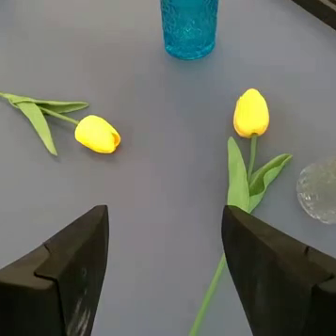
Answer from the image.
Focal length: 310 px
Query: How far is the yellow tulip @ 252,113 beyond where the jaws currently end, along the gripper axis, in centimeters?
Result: Roughly 19.6 cm.
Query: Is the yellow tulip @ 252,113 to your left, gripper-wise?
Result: No.
